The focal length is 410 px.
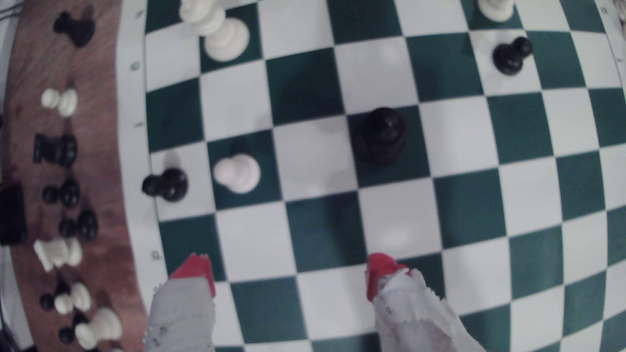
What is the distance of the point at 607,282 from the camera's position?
0.185 meters

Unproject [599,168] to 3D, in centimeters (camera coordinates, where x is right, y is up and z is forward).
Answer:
(16.1, 0.9, 18.6)

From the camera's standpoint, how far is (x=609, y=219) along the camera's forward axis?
0.186m

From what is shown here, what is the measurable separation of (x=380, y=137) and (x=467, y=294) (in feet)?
0.340

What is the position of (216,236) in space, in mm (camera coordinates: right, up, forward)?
(-59, -27, 204)

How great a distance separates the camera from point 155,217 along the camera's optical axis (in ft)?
0.679

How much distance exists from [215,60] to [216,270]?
0.114 m

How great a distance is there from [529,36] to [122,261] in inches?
10.88

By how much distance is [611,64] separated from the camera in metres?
0.185

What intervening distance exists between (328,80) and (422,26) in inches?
2.34

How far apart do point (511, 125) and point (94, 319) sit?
0.271 m

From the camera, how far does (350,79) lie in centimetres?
19.9

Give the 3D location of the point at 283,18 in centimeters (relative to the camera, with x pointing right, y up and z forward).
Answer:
(-2.5, 9.1, 20.2)

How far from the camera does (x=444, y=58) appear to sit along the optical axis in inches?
7.68

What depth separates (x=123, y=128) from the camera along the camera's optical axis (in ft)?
0.686

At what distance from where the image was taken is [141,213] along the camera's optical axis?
20.8 cm

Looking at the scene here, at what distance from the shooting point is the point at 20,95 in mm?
221

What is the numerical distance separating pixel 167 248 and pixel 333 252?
0.093 meters
